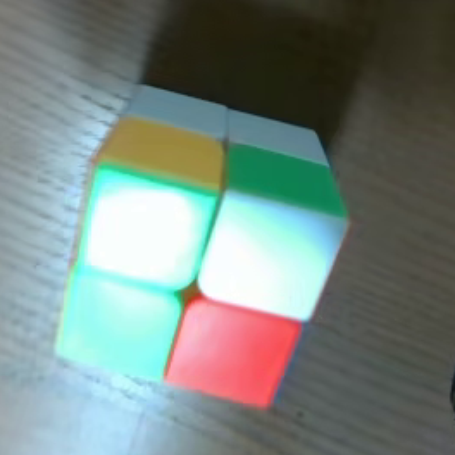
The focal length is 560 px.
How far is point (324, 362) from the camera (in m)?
0.18
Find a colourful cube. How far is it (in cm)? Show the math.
Position in the image: (214, 224)
Edges: (84, 217), (326, 277)
Size in pixels = sqrt((326 - 84)^2 + (277 - 217)^2) = 249 px
Real size ≈ 4.8 cm
Depth = focal length * real size / size in pixels = 560 * 4.8 / 249 = 10.8 cm
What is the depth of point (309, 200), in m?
0.10
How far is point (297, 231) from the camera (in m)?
0.10
